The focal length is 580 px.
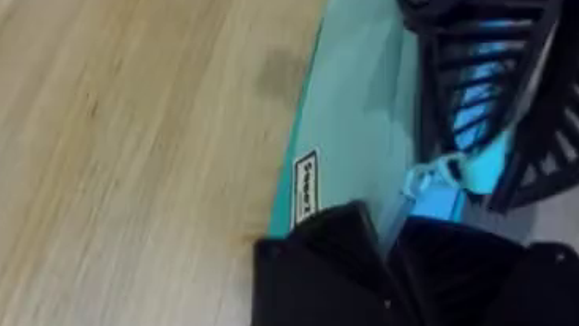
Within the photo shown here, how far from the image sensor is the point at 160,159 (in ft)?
0.995

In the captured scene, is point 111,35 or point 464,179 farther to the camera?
point 111,35

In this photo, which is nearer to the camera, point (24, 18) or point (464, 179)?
point (464, 179)

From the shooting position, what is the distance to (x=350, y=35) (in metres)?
0.213

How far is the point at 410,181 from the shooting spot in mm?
185

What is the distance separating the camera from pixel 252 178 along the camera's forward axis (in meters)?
0.297

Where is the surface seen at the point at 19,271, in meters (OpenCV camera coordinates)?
(-0.135, 0.054, 0.278)

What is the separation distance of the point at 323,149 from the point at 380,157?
2.7 cm

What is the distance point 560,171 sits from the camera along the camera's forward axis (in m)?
0.164

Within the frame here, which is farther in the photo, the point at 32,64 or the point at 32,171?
the point at 32,64

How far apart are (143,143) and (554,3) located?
0.704 feet

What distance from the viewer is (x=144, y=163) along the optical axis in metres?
0.302

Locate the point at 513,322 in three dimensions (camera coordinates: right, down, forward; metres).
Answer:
(0.055, 0.039, 0.146)

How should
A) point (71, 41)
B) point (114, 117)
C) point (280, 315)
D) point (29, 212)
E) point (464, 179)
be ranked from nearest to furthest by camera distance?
point (280, 315), point (464, 179), point (29, 212), point (114, 117), point (71, 41)

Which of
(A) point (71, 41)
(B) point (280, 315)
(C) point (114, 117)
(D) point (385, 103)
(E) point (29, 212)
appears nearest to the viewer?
(B) point (280, 315)

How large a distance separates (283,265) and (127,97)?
0.647 ft

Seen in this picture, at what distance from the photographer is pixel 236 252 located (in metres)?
0.280

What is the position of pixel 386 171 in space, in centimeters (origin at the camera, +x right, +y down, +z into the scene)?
(3.1, 0.3, 19.0)

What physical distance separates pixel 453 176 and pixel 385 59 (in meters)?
0.048

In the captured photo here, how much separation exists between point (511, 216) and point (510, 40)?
14.4cm

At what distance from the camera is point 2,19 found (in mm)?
349

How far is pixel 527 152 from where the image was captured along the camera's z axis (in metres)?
0.167
